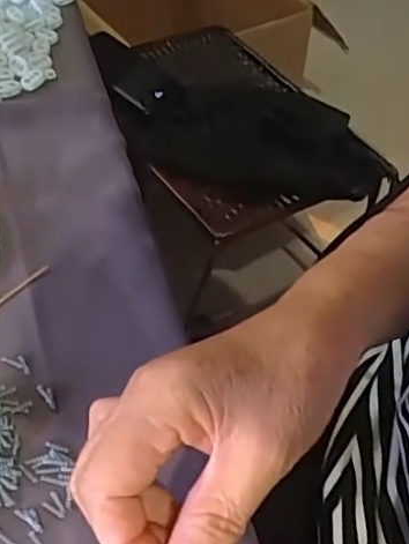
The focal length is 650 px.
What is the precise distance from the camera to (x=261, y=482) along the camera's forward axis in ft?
0.781

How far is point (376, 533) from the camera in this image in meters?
0.374

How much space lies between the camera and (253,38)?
105.1 centimetres

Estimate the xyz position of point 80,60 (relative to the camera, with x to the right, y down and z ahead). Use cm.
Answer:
(-10.3, -17.5, 52.8)

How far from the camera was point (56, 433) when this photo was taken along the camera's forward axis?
1.036 feet

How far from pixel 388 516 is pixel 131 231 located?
22.4cm

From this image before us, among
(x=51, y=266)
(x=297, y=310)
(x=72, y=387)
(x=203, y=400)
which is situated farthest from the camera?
(x=51, y=266)

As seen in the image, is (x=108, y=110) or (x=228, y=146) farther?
(x=228, y=146)

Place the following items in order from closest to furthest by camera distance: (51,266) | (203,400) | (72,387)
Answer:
1. (203,400)
2. (72,387)
3. (51,266)

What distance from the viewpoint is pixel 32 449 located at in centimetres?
31.0

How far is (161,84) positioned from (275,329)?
0.572 metres

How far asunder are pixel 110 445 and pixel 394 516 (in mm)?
211

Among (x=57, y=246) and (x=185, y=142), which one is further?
(x=185, y=142)

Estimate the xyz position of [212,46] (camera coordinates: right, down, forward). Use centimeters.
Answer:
(1.0, -30.3, 86.7)

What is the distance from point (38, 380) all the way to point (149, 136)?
44.1 centimetres

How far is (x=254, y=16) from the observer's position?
1517 millimetres

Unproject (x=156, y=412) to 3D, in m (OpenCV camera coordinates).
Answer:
(-0.017, 0.051, 0.233)

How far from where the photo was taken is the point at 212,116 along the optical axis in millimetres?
742

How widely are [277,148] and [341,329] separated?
0.476m

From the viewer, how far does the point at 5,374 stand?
0.337 m

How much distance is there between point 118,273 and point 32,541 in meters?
0.160

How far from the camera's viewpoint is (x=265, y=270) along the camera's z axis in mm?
1050

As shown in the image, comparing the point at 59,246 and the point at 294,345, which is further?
the point at 59,246
